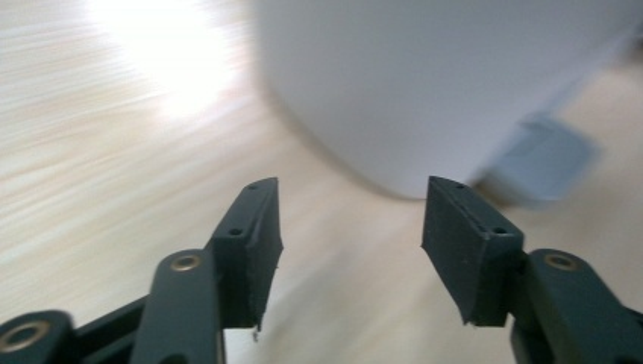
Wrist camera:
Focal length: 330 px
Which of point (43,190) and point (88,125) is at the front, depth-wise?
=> Point (43,190)
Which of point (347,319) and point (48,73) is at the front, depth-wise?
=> Point (347,319)
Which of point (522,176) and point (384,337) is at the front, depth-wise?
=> Point (384,337)
